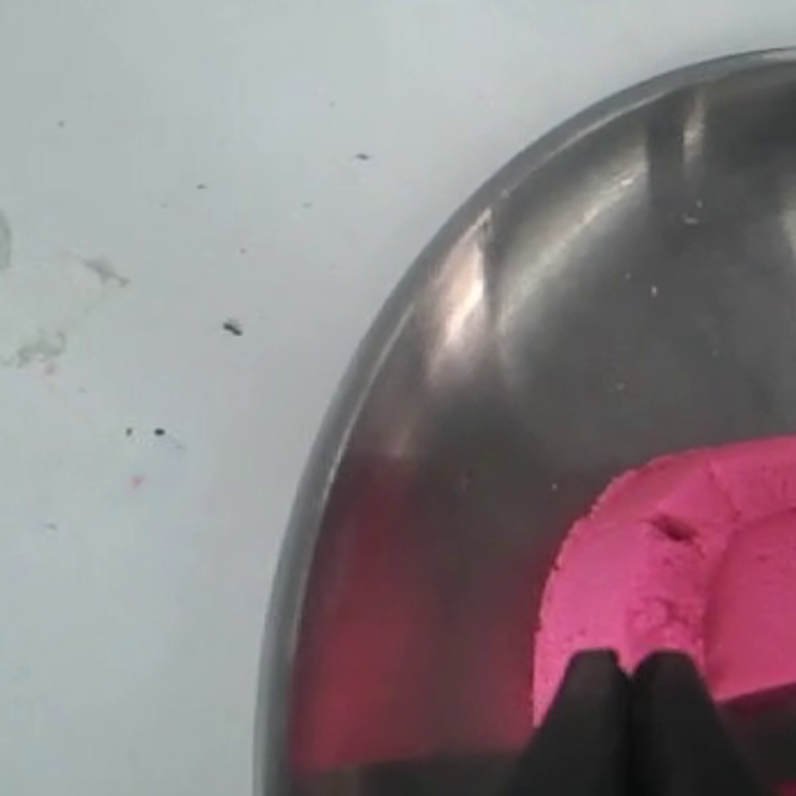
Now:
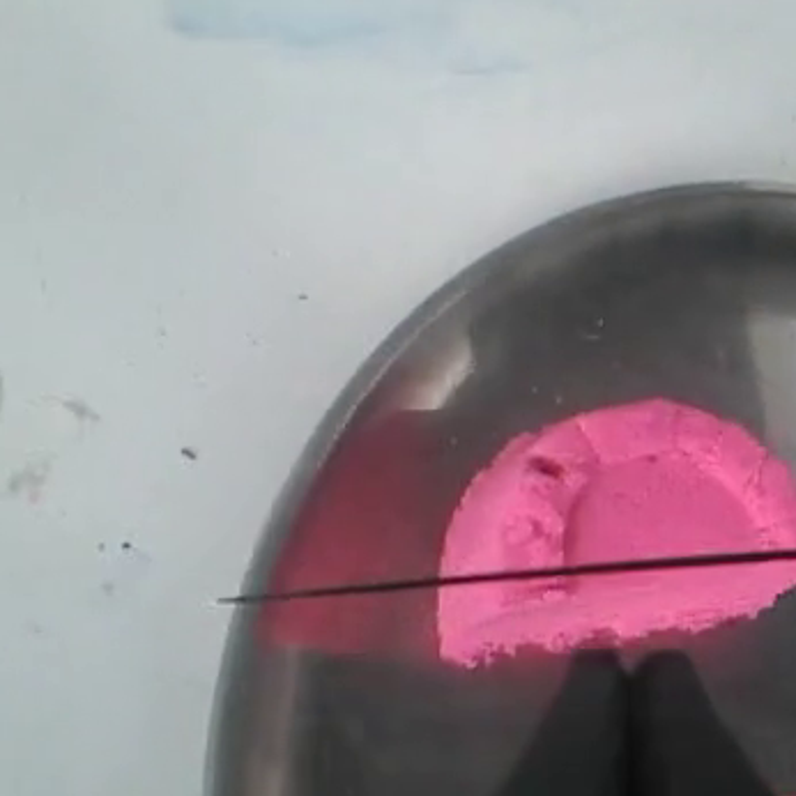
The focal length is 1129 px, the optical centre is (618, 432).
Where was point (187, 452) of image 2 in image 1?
[230, 326]
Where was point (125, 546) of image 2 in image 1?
[157, 432]
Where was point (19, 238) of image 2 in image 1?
[31, 65]
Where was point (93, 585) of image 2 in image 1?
[119, 478]
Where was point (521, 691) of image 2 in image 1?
hidden
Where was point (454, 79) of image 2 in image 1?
out of view
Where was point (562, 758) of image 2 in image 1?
on the gripper
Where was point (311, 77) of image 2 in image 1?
out of view
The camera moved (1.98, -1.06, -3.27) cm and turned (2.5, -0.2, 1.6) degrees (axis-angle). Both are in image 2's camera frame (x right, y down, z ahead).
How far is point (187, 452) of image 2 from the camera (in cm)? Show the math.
Same point in image 1: (230, 326)
Lens distortion: small
Without the rotation = (230, 326) rotated by (-2.5, 0.2, -1.6) degrees = (233, 386)
Disparity in y = 386 - 452 = -66 px
Pixels from centre = 386 - 432 = -46 px
Depth = (focal length * move down - pixels from centre * move ahead) / disparity = (1129 * (-1.06) - (-46) * (-3.27)) / (-66) = (-1196.74 - 150.42) / (-66) = -1347.16 / (-66) = 20.4 cm
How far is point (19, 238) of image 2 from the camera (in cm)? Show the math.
Same point in image 1: (31, 65)
Lens distortion: too large to triangulate
Estimated depth ≈ 21.5 cm
